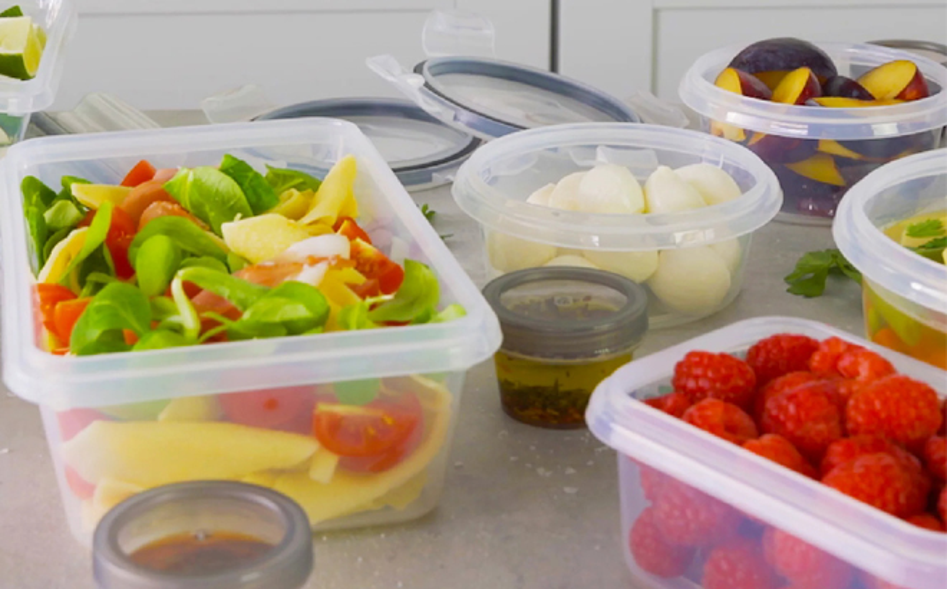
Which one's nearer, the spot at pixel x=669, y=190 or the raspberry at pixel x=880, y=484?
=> the raspberry at pixel x=880, y=484
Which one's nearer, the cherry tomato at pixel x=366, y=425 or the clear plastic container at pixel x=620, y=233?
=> the cherry tomato
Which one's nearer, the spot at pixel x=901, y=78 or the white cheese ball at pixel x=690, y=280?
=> the white cheese ball at pixel x=690, y=280
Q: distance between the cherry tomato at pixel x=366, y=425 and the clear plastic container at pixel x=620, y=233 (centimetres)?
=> 17 cm
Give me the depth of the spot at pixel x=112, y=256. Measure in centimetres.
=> 67 cm
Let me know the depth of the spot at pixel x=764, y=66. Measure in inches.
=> 34 in
